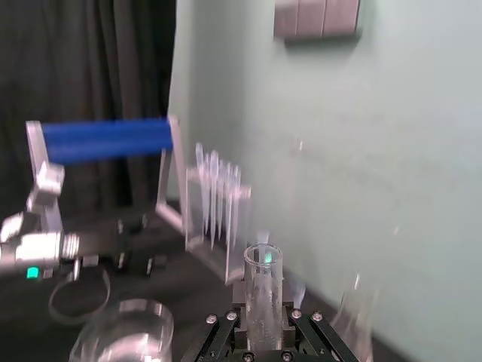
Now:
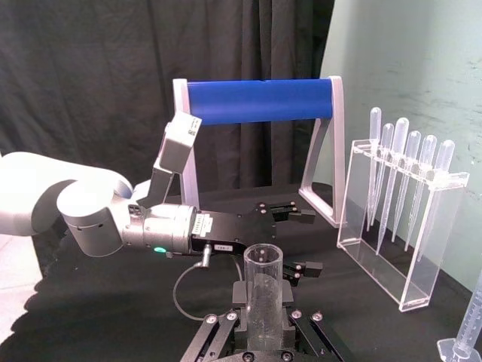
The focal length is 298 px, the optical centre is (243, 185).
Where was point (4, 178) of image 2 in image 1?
out of view
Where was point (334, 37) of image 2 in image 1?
[180, 71]
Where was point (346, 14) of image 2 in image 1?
[188, 55]
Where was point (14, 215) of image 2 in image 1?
out of view
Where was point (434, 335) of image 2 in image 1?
hidden
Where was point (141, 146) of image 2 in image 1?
out of view
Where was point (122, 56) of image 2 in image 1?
out of view
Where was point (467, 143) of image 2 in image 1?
[275, 161]
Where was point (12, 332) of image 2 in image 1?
out of view
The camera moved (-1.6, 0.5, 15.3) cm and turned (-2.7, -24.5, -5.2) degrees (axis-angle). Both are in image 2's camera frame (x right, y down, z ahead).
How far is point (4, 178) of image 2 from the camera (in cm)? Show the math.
Match in image 1: out of view, so can't triangulate
Depth ~ 35.1 cm
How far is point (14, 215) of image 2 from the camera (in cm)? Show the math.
Match in image 1: out of view, so can't triangulate
Depth ~ 34.1 cm
